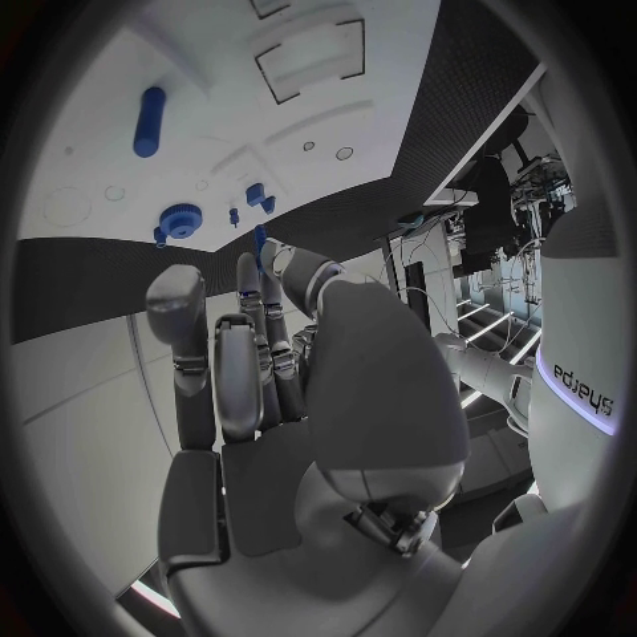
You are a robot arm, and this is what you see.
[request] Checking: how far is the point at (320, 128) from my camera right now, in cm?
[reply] 14.2 centimetres, roughly.
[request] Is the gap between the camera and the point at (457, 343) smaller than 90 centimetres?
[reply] Yes.
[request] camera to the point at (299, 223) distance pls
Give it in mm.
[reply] Estimated at 409 millimetres.
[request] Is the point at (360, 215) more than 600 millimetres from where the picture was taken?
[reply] No.
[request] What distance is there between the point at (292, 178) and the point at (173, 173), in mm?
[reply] Roughly 153 millimetres in a straight line.
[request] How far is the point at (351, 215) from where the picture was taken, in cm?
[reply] That's 44.7 centimetres.
